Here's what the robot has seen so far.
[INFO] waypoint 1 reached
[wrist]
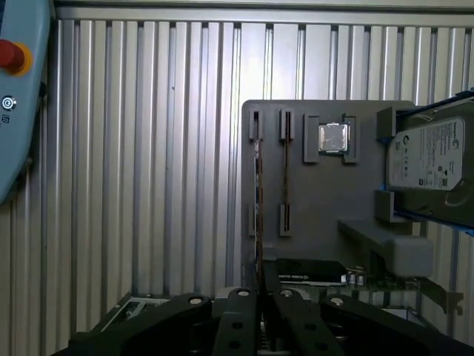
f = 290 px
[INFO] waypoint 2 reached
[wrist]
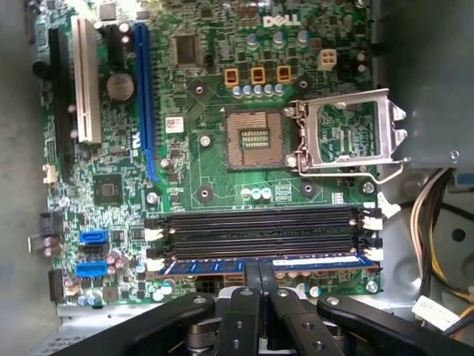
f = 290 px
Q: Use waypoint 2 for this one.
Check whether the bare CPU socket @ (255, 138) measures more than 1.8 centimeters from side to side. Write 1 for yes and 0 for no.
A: 1
